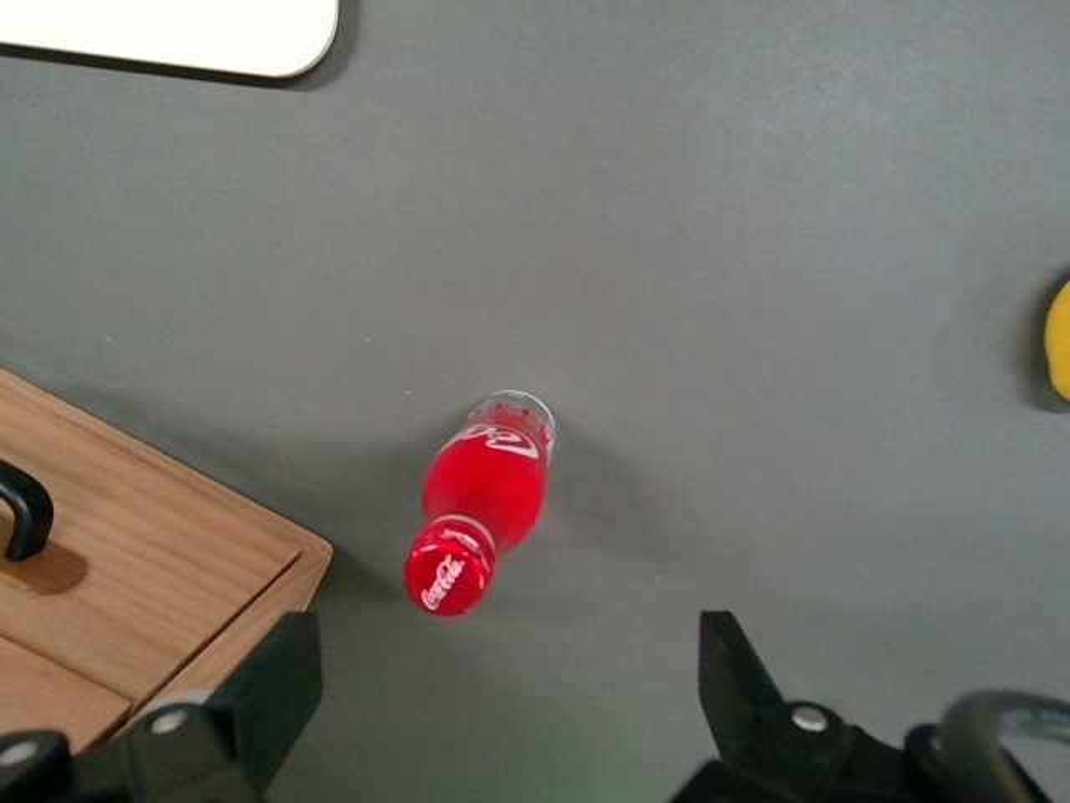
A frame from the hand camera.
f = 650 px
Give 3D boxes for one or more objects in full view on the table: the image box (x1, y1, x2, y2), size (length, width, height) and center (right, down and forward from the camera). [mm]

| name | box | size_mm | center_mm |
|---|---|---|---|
| red Coca-Cola bottle | [405, 391, 555, 616] | [48, 37, 191] | [-18, 30, 297] |

